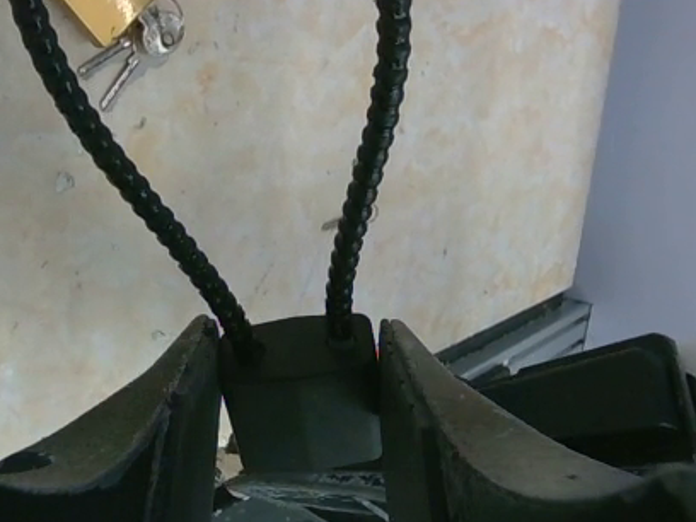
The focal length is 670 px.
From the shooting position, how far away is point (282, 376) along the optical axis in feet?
0.432

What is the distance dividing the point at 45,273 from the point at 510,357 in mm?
497

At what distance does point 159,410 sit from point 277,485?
100 millimetres

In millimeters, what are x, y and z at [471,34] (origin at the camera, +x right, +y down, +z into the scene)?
(86, -158, 470)

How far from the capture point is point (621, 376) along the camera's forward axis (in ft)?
0.622

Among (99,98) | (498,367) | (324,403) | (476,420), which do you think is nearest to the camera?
(476,420)

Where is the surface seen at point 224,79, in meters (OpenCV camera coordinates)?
(-0.058, -0.086, 0.310)

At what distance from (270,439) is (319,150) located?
256 millimetres

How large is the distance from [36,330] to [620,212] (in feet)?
2.109

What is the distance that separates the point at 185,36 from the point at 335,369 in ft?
0.686

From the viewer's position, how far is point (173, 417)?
0.090 metres

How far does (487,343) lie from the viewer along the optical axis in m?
0.630

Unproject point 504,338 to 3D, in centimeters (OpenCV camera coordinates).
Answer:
(15.0, 7.5, 65.9)

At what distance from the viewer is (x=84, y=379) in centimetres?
28.9

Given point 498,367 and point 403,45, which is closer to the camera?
point 403,45

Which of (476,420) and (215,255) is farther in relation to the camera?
(215,255)

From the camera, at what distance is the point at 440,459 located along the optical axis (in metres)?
0.079

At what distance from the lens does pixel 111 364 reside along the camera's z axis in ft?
0.982

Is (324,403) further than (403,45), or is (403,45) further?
(324,403)

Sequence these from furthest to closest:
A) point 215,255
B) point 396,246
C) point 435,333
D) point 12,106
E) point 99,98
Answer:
1. point 435,333
2. point 396,246
3. point 215,255
4. point 99,98
5. point 12,106

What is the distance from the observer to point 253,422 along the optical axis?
13.7cm

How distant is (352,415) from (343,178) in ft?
0.891

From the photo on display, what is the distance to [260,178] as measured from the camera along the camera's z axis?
1.130ft
